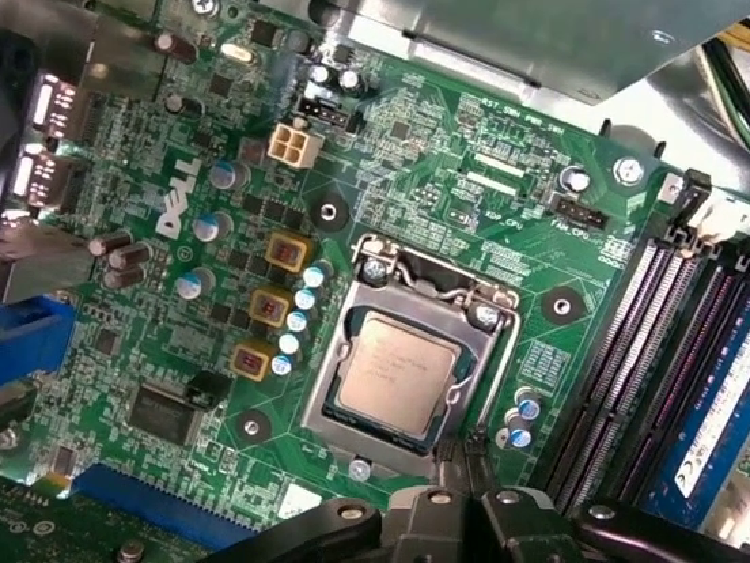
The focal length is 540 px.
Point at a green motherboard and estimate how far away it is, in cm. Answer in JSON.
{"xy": [449, 169], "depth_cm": 15.9}
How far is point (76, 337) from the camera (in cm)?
17.7
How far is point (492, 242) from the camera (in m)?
0.160
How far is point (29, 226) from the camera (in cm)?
16.2
